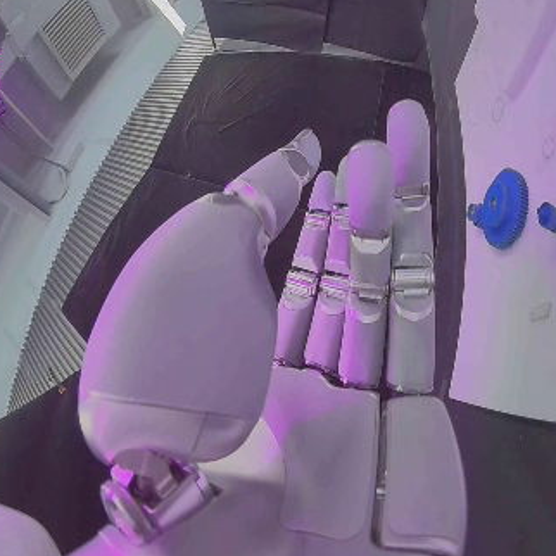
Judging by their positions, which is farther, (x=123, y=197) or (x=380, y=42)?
(x=123, y=197)

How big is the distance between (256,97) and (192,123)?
341 mm

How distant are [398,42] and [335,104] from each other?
1.341 feet

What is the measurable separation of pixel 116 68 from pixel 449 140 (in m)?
2.257

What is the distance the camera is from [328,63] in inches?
37.38

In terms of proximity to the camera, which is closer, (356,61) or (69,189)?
(356,61)

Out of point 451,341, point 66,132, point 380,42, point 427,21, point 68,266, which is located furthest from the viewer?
point 66,132

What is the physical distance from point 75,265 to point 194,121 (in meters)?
0.934

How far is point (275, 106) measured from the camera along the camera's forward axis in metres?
0.943

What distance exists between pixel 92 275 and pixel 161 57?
1348 mm

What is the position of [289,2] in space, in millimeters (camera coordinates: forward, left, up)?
(771, -79, 1008)

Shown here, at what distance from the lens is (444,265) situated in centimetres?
28.8

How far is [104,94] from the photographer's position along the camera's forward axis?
125.6 cm

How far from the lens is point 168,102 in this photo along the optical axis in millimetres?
1118

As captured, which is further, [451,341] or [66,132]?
[66,132]

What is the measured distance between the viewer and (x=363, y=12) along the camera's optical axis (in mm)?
718

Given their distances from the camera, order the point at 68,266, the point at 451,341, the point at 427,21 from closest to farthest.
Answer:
the point at 451,341, the point at 427,21, the point at 68,266

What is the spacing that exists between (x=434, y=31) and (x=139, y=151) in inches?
54.13

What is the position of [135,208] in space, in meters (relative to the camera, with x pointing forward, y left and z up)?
(0.944, 0.666, 0.246)

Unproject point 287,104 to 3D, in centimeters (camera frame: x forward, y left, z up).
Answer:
(93.4, -5.3, 62.3)

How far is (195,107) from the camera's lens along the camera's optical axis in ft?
3.381

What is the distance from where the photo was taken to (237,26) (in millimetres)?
971

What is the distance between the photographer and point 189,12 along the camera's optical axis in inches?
54.39
